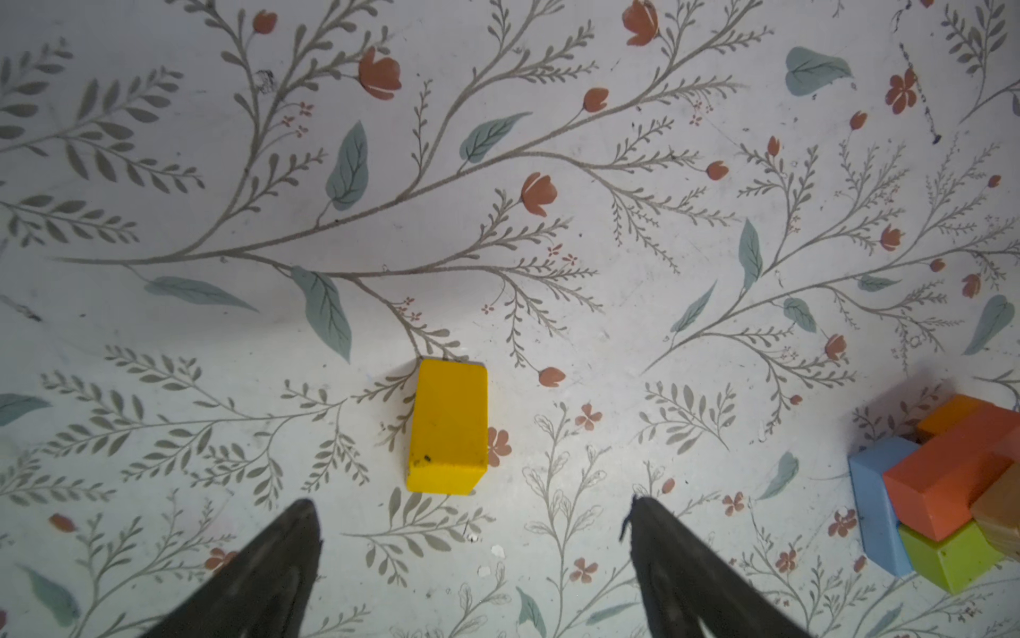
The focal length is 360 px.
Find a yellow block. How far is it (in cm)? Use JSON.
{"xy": [448, 463], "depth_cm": 13.0}
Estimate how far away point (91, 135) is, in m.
0.128
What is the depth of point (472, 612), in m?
0.175
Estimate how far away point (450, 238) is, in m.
0.148
